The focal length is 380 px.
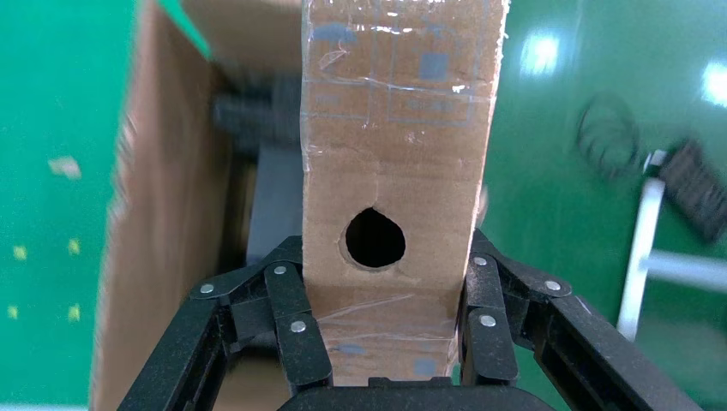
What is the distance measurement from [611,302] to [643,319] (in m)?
0.061

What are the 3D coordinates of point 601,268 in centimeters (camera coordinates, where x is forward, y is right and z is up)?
(53.7, 34.1, -8.5)

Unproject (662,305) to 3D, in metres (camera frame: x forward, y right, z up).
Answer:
(0.555, 0.444, -0.143)

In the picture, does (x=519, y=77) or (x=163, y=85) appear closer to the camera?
(x=163, y=85)

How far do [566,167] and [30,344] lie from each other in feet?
2.405

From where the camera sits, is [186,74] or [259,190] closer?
[186,74]

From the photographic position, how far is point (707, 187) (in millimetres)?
540

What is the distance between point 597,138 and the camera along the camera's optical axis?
1.688 ft

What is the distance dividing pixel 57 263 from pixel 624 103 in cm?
77.1

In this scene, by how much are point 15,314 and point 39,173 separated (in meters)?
0.178

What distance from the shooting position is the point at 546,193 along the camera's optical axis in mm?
515

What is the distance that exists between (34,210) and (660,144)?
2.711 ft

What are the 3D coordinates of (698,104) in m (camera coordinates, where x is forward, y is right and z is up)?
(0.525, 0.471, 0.149)

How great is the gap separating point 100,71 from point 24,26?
0.296 feet

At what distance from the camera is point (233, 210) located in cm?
48.2

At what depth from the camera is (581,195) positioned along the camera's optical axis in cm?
52.1

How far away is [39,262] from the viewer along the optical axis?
45.3cm

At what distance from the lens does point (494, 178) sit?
505mm

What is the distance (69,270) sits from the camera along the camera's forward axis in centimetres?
45.8

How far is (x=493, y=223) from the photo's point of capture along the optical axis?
20.15 inches

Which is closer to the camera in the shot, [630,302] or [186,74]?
[186,74]
